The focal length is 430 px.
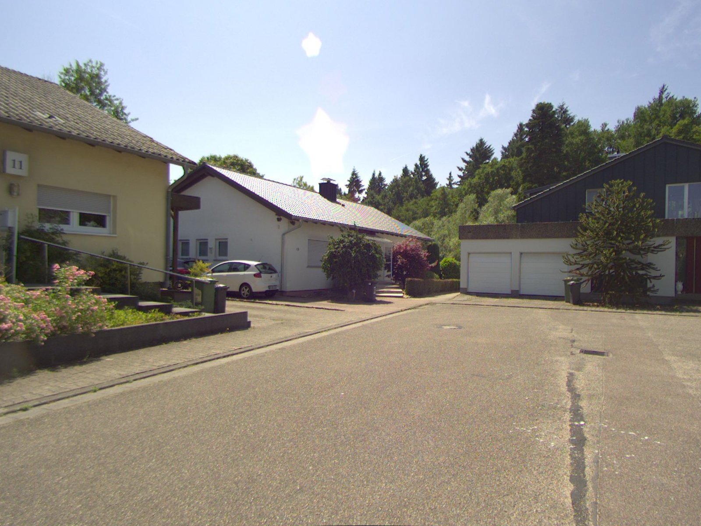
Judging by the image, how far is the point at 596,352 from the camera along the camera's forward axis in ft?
25.5

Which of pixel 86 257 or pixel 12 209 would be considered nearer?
pixel 12 209

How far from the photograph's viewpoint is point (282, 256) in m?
20.3

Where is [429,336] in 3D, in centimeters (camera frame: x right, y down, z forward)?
(162, 147, 883)

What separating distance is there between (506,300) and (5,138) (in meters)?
17.1

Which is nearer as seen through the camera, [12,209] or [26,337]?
[26,337]

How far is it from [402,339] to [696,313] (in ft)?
37.7

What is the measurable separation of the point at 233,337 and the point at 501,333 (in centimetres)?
577

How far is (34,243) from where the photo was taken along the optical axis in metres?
9.17

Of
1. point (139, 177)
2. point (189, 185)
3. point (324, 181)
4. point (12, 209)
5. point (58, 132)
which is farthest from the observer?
point (324, 181)

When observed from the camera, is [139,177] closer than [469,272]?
Yes

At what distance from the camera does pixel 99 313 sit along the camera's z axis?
724 centimetres

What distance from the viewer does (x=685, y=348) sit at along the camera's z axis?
8016 millimetres

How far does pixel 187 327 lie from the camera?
28.4ft

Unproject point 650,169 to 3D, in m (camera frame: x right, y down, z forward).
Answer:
(14.34, -4.28, 20.05)

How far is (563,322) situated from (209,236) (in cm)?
1767

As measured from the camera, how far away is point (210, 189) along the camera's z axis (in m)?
22.9

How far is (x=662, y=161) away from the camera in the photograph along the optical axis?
19.7 meters

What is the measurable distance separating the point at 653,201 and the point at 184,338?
70.8 feet

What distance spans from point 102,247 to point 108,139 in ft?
8.14

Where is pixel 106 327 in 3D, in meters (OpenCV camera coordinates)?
(-3.93, 1.01, 7.12)

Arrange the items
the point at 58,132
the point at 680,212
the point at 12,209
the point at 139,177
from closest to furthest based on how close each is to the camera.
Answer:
the point at 12,209 < the point at 58,132 < the point at 139,177 < the point at 680,212

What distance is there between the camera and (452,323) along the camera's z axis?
11.0 metres
